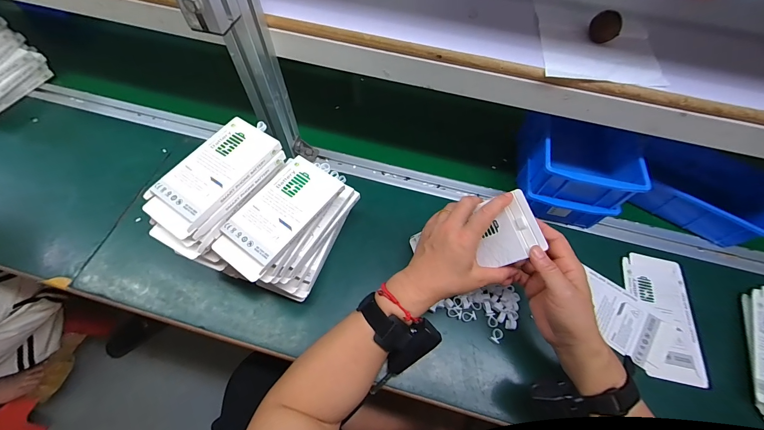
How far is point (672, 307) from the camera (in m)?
0.455
